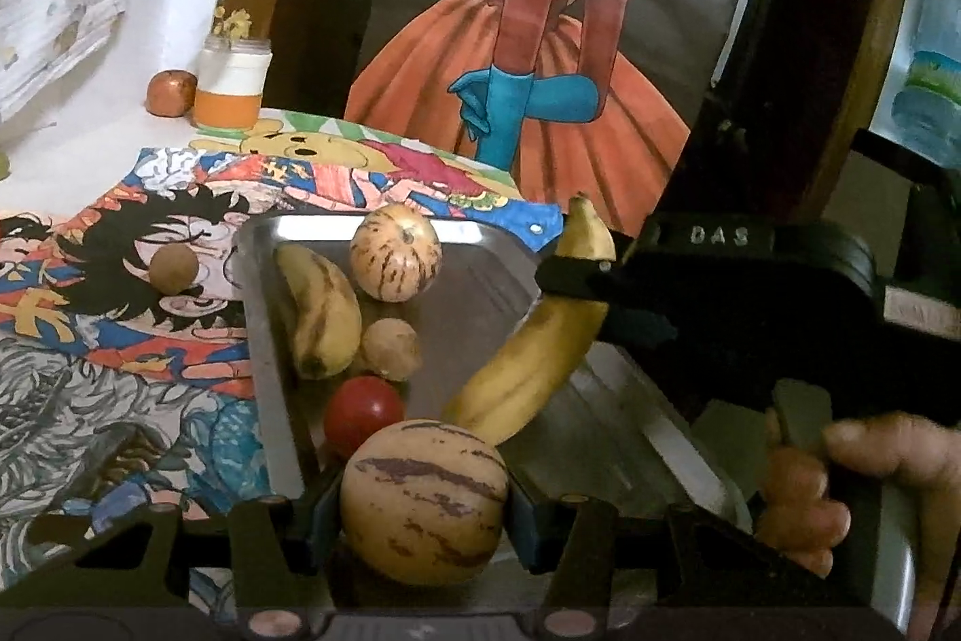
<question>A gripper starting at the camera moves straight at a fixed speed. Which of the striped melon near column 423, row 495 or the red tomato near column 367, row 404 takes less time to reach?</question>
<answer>the striped melon</answer>
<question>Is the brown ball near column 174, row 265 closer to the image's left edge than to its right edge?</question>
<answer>yes</answer>
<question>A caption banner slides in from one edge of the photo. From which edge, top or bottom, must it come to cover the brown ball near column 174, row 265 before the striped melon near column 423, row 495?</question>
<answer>top</answer>
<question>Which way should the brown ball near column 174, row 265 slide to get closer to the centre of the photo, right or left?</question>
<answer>right</answer>
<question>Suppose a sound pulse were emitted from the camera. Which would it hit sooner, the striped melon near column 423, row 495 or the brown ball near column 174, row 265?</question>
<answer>the striped melon</answer>
